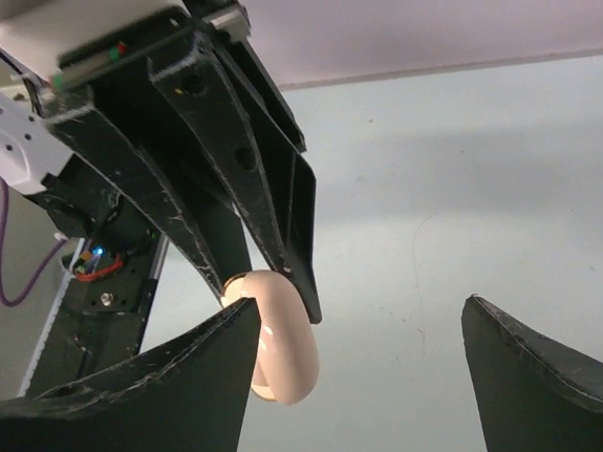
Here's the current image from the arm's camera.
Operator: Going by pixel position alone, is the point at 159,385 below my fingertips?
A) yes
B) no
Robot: A
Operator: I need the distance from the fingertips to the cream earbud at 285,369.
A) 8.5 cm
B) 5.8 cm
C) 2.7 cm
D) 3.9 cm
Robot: D
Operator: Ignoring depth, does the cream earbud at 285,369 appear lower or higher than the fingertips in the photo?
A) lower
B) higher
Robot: A
